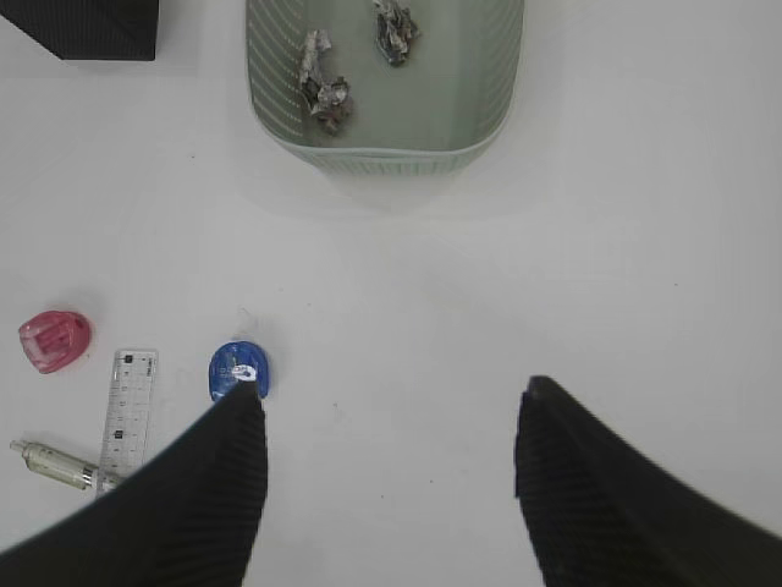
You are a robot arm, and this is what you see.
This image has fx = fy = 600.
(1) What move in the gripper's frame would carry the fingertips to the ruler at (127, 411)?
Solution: 172mm to the left / 183mm down / 238mm forward
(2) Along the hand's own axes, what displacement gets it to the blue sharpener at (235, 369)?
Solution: 96mm to the left / 149mm down / 234mm forward
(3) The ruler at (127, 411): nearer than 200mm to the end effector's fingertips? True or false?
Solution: false
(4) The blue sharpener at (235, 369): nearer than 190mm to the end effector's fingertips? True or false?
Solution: false
